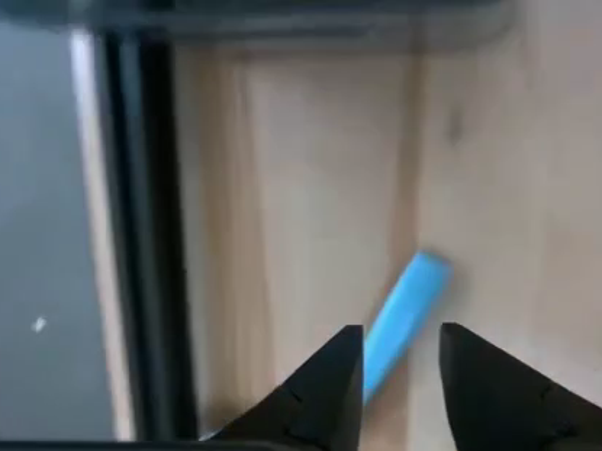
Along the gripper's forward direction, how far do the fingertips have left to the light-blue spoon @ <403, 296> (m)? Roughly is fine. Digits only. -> 0.06
